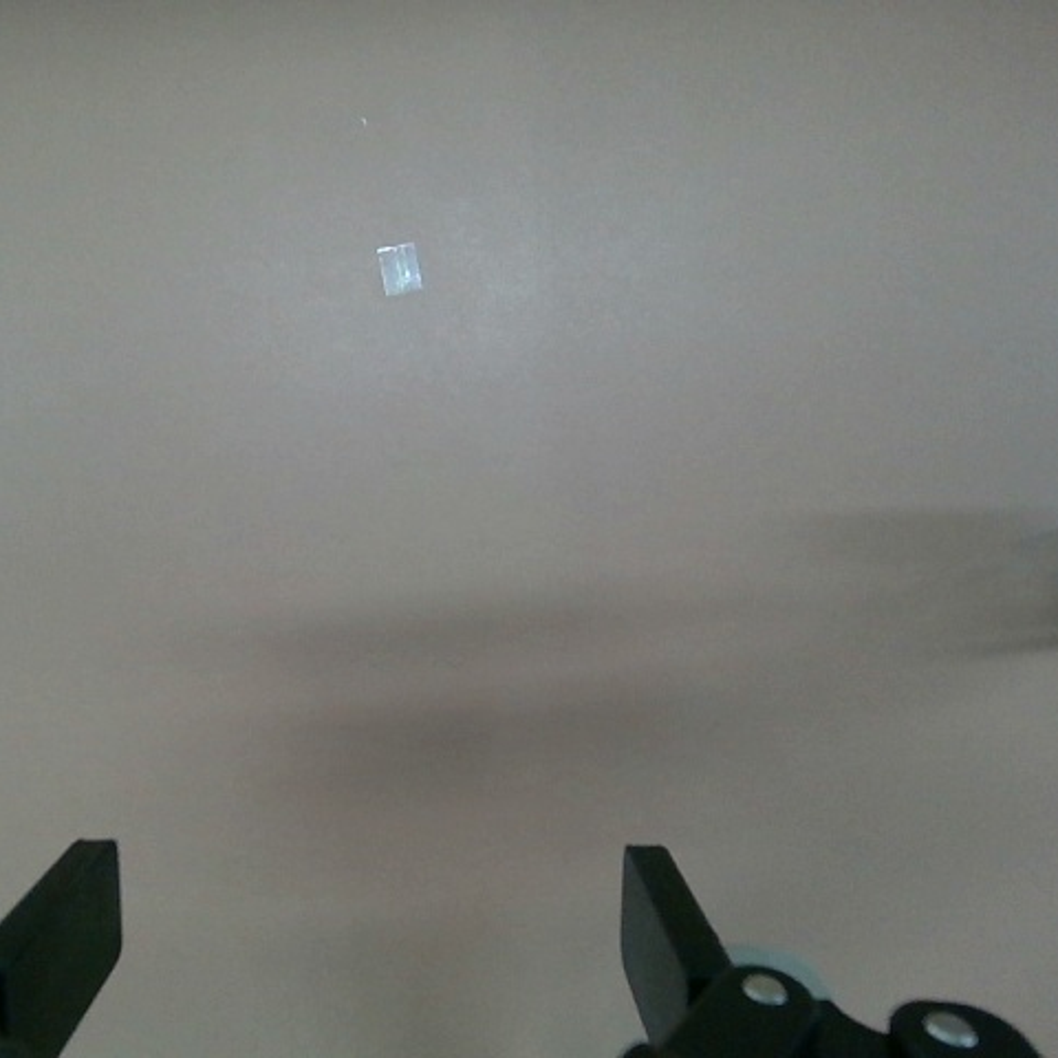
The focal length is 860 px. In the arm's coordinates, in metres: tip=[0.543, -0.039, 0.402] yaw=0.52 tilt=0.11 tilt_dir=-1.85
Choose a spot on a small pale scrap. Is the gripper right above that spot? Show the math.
Small pale scrap: at (400, 263)
Spot straight below the gripper: (460, 530)
Offset right in the picture ≈ -0.036 m
Offset up in the picture ≈ 0.173 m
Picture right, in the arm's axes = (cos(yaw), sin(yaw)) = (cos(0.52), sin(0.52)) = (0.868, 0.497)
Picture up, in the arm's axes = (-sin(yaw), cos(yaw)) = (-0.497, 0.868)
Move = offset right × picture right + offset up × picture up = -0.036 × (0.868, 0.497) + 0.173 × (-0.497, 0.868) = (-0.117, 0.132) m
New position = tip + move = (0.543, -0.039) + (-0.117, 0.132) = (0.426, 0.093) m
Length of the move = √((-0.117)² + 0.132²) = 0.176 m
Lined up (within 0.02 m)? 0.176 ≥ 0.02, so no
